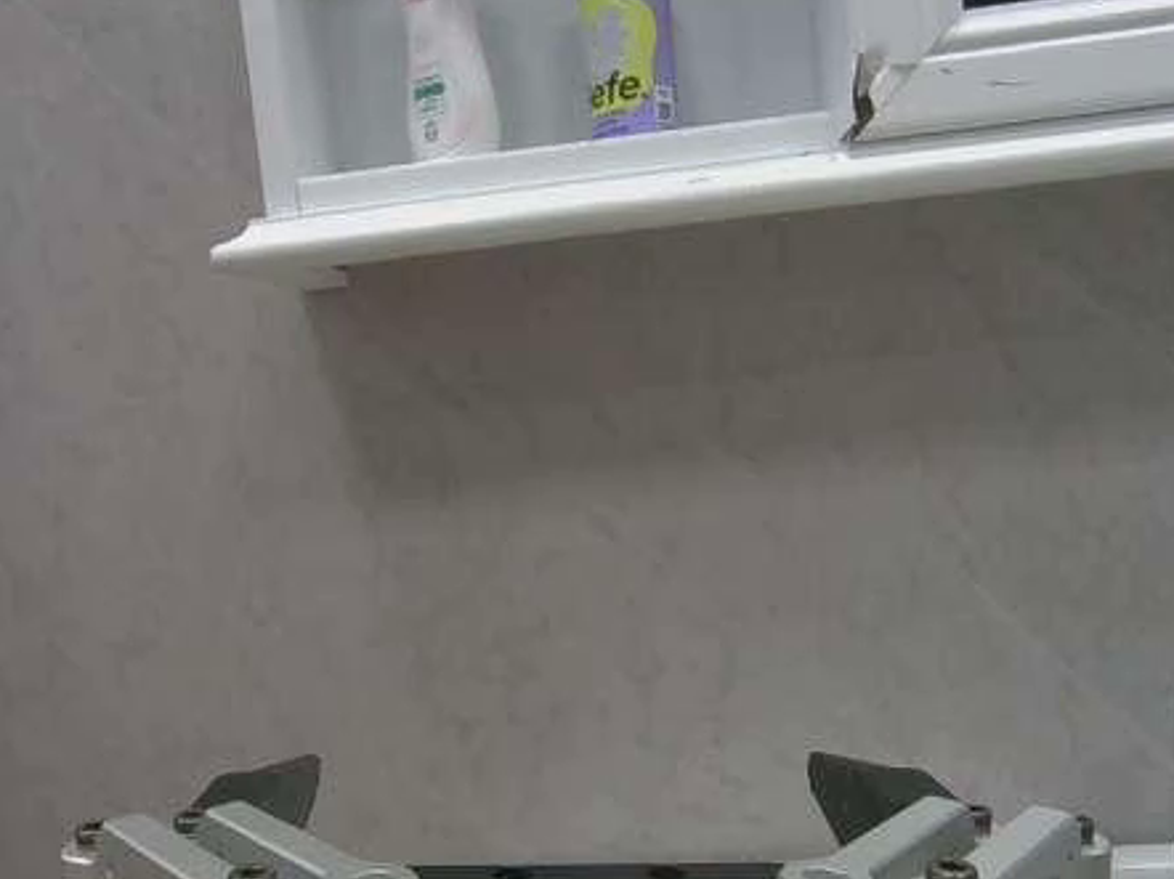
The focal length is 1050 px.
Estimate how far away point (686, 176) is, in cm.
46.6
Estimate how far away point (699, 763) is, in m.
0.62
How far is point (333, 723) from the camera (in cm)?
64.7
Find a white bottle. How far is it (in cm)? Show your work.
Location: (450, 94)
Endpoints: (406, 22), (478, 15)
Apparent span = sqrt((478 - 406)**2 + (22 - 15)**2) = 72 px
Real span ~ 3.5 cm
Distance from the camera = focal length * real span / apparent span = 1050 * 3.5 / 72 = 51.0 cm
